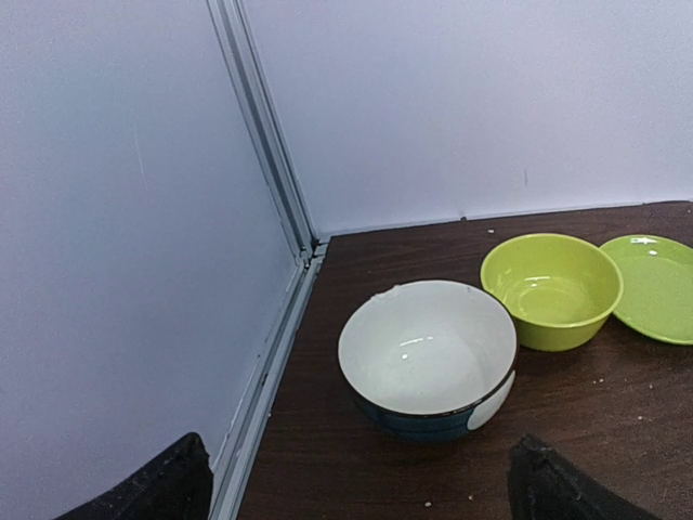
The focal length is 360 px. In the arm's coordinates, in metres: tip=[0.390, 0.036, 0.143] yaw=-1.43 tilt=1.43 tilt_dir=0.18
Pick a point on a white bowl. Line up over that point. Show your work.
White bowl: at (429, 347)
Spot straight below the gripper: below the picture
Offset right in the picture ≈ 0.030 m
Offset up in the picture ≈ 0.138 m
Picture right, in the arm's axes = (cos(yaw), sin(yaw)) = (cos(-1.43), sin(-1.43)) = (0.140, -0.990)
Picture up, in the arm's axes = (-sin(yaw), cos(yaw)) = (0.990, 0.140)
Move = offset right × picture right + offset up × picture up = 0.030 × (0.140, -0.990) + 0.138 × (0.990, 0.140) = (0.141, -0.010) m
New position = tip + move = (0.390, 0.036) + (0.141, -0.010) = (0.531, 0.026) m
Length of the move = √(0.141² + (-0.010)²) = 0.141 m
Lined up before moving (within 0.02 m)? 0.141 ≥ 0.02, so no
